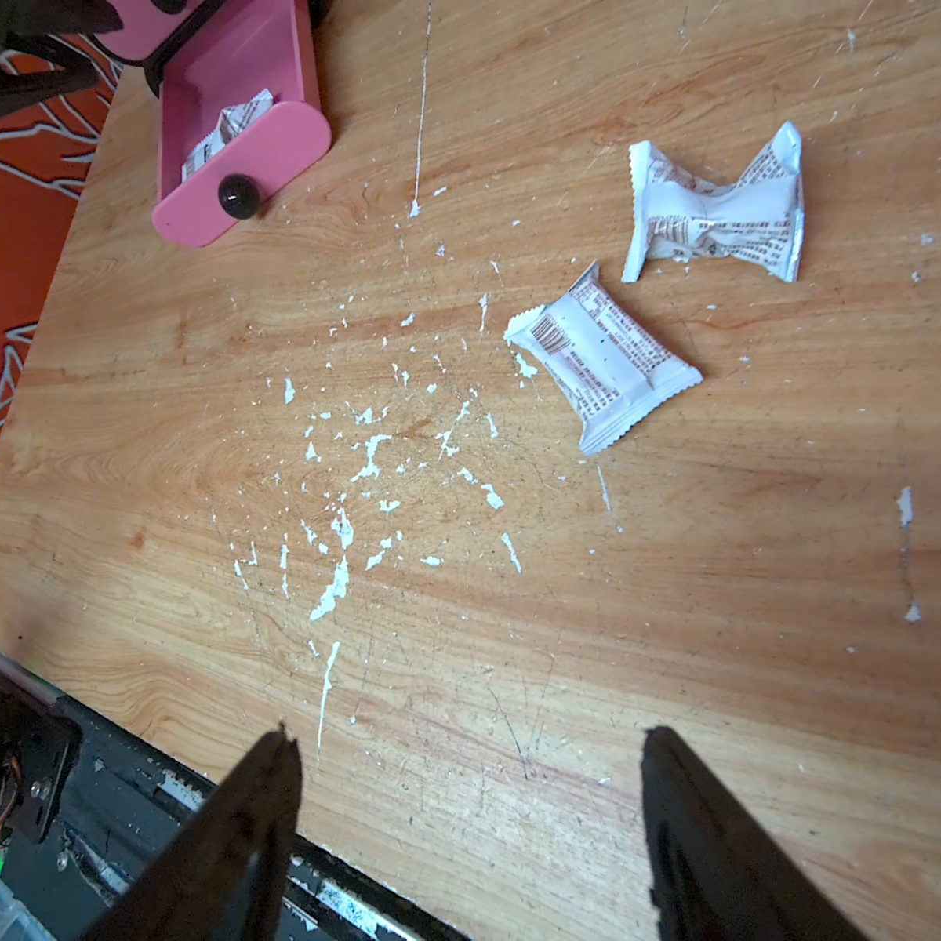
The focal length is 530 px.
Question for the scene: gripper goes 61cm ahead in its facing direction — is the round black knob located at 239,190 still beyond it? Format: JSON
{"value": false}
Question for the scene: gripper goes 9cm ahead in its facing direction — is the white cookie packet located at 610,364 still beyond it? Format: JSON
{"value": true}
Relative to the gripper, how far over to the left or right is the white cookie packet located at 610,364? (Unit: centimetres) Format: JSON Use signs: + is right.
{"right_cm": 5.9}
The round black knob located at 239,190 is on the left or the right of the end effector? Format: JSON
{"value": "left"}
